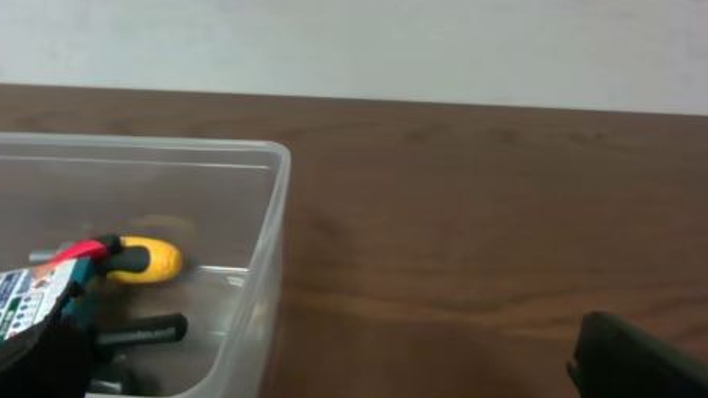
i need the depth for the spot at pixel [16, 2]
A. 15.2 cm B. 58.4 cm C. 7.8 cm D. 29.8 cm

B. 58.4 cm

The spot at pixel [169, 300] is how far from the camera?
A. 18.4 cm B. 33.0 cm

B. 33.0 cm

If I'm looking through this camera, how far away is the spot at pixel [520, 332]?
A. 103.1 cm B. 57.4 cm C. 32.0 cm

C. 32.0 cm

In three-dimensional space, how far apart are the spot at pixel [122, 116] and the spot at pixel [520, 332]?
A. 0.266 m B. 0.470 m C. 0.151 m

B. 0.470 m

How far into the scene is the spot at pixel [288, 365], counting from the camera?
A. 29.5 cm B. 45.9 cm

A. 29.5 cm

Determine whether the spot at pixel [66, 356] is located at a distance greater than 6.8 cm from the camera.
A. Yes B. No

A. Yes

